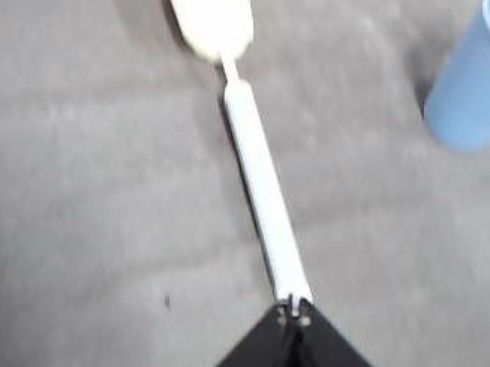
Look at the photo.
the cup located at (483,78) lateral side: right
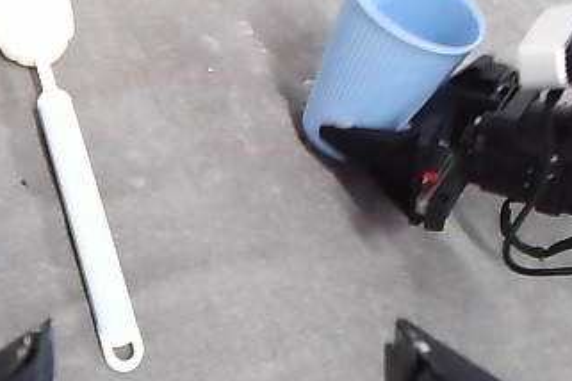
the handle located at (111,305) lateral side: left
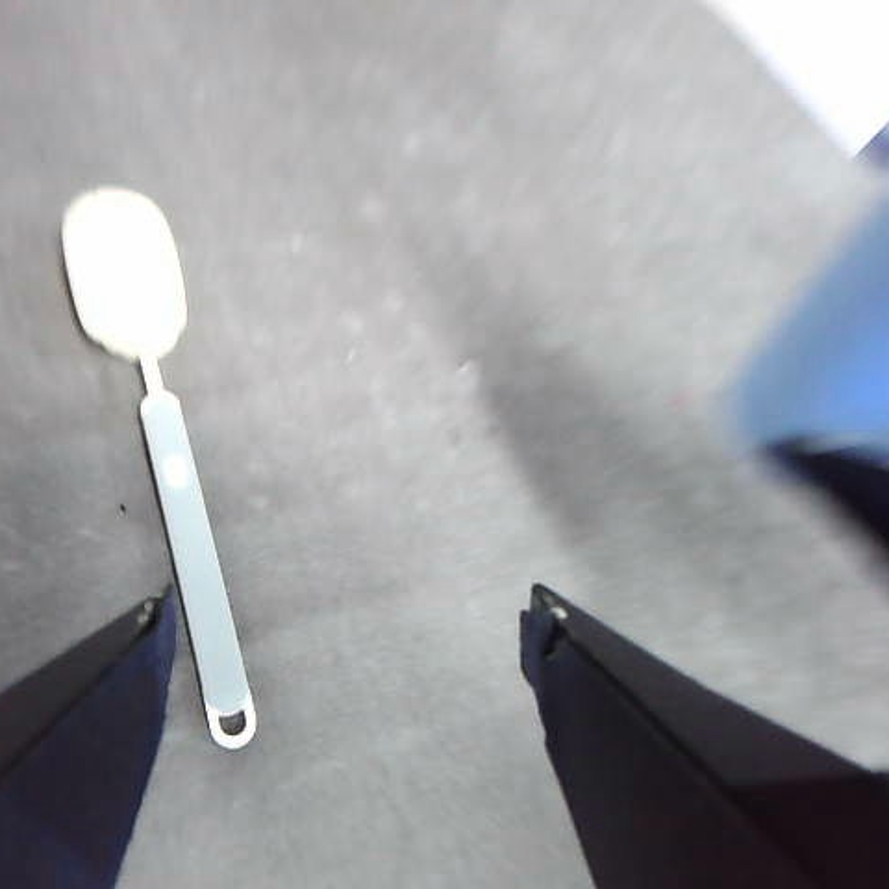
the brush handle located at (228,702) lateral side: left
